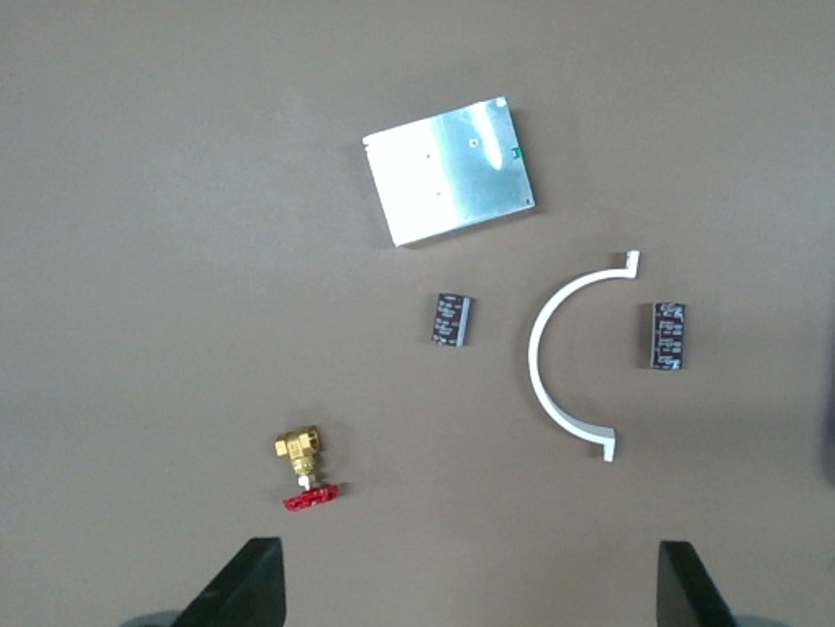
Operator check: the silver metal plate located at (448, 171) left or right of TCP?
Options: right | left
left

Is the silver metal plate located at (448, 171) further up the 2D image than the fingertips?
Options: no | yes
yes

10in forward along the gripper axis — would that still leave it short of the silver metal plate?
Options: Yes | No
Yes

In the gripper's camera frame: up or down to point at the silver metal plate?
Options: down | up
up

